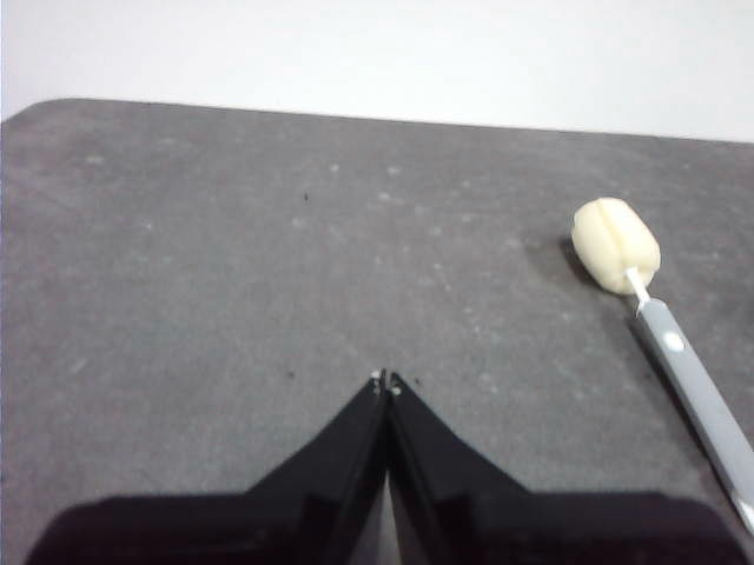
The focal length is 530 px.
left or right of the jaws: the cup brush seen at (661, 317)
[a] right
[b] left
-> [a] right
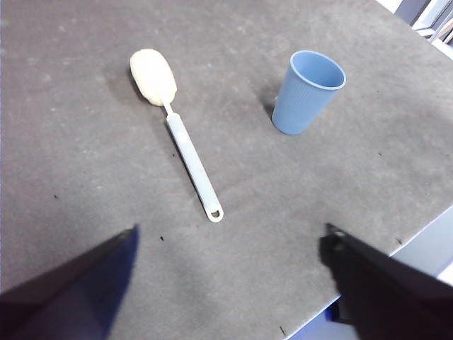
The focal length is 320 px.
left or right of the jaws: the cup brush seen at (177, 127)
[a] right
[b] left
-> [b] left
